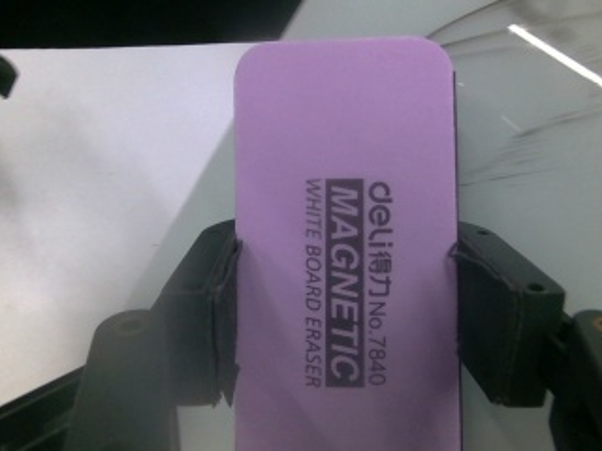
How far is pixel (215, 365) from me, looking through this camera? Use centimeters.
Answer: 7.4 centimeters
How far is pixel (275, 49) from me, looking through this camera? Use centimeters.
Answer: 9.3 centimeters
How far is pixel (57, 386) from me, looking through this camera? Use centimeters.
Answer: 6.5 centimeters
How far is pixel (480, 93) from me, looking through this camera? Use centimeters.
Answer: 11.0 centimeters
